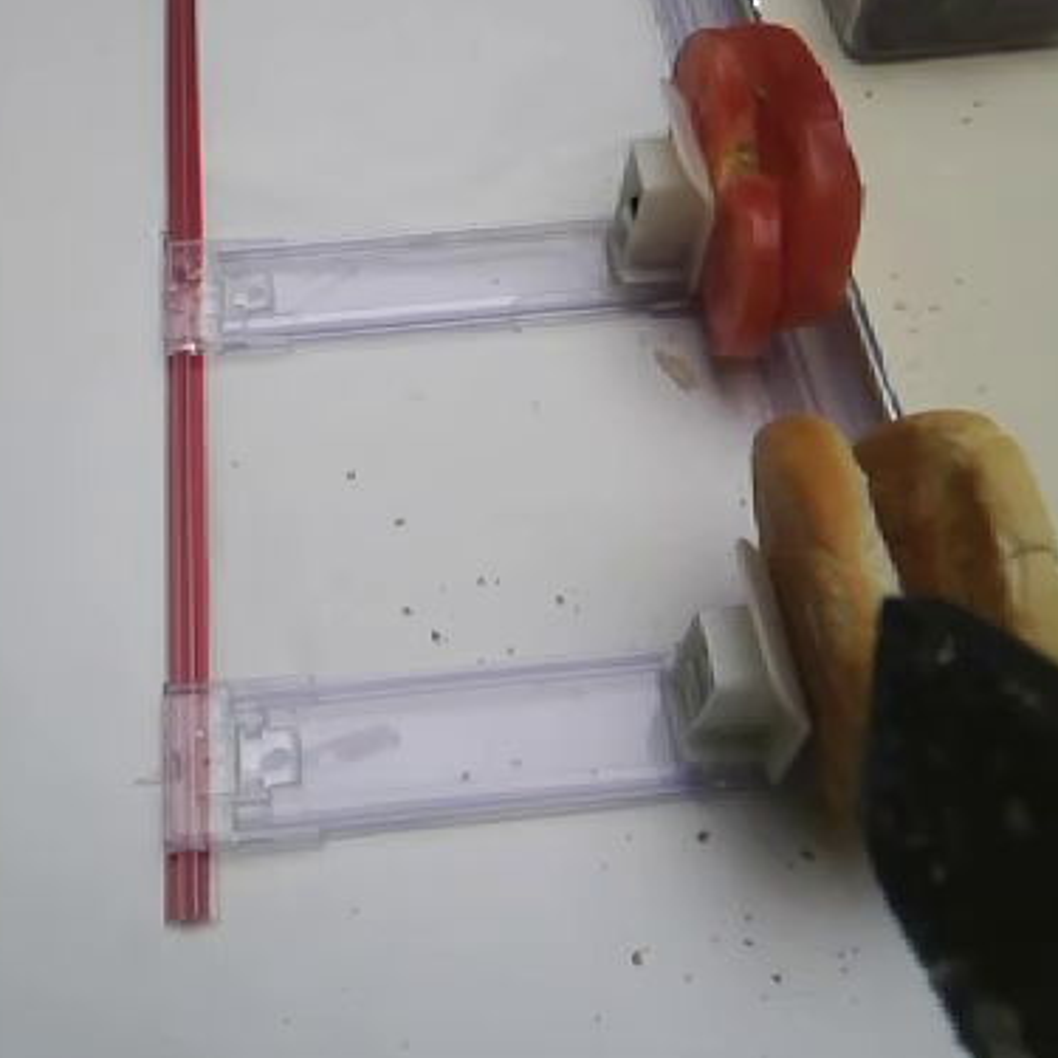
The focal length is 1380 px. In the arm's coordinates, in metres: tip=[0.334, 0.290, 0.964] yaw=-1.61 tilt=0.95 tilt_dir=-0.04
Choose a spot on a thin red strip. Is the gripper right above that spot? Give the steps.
Thin red strip: at (190, 602)
Spot straight below the gripper: (363, 1051)
Offset right in the picture ≈ -0.043 m
Offset up in the picture ≈ 0.104 m
Picture right, in the arm's axes = (cos(yaw), sin(yaw)) = (cos(-1.61), sin(-1.61)) = (-0.039, -0.999)
Picture up, in the arm's axes = (-sin(yaw), cos(yaw)) = (0.999, -0.039)
Move = offset right * picture right + offset up * picture up = -0.043 * (-0.039, -0.999) + 0.104 * (0.999, -0.039) = (0.106, 0.039) m
Target = tip + move = (0.334, 0.290) + (0.106, 0.039) = (0.440, 0.329) m
Length of the move = sqrt(0.106^2 + 0.039^2) = 0.113 m
Lined up (within 0.02 m)? 0.113 >= 0.02, so no
